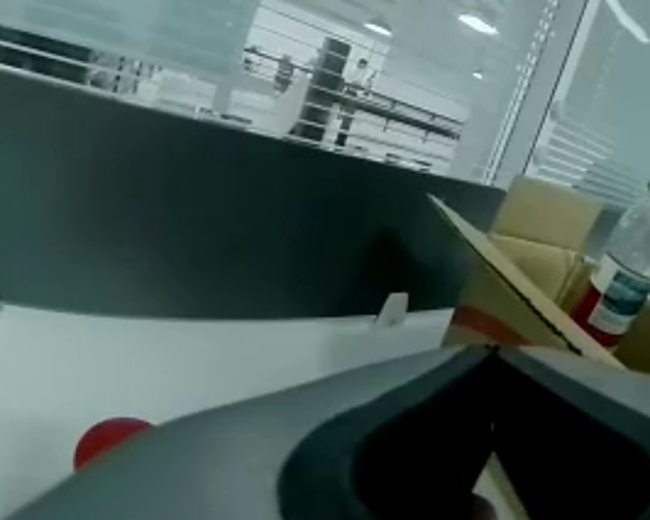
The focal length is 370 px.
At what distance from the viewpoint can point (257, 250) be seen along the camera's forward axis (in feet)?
1.589

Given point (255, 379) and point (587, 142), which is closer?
point (255, 379)

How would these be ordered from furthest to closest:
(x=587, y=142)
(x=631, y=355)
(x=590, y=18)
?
(x=587, y=142), (x=590, y=18), (x=631, y=355)

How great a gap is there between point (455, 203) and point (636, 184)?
705mm

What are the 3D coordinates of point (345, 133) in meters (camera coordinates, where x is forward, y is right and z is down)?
(0.506, 0.022, -0.174)

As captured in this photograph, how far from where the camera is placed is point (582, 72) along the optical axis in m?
0.522

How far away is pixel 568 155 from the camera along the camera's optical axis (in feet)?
2.035

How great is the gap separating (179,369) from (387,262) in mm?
302

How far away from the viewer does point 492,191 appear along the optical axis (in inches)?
21.80

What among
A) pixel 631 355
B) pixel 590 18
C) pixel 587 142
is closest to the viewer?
pixel 631 355

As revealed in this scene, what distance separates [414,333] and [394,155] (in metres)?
0.284

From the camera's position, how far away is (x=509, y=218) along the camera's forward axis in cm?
43.8

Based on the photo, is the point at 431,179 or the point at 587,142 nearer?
the point at 431,179

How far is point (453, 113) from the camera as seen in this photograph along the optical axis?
53.0cm

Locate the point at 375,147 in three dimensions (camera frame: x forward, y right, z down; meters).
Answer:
(0.528, 0.067, -0.162)

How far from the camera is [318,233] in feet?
1.632

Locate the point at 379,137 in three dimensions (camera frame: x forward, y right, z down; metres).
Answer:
(0.523, 0.073, -0.176)

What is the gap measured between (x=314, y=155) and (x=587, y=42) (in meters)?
0.572

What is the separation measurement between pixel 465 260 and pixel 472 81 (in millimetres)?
308

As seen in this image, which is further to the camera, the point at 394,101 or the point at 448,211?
the point at 394,101

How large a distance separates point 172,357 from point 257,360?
98 mm

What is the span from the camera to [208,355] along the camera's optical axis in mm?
475

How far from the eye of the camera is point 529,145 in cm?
57.0
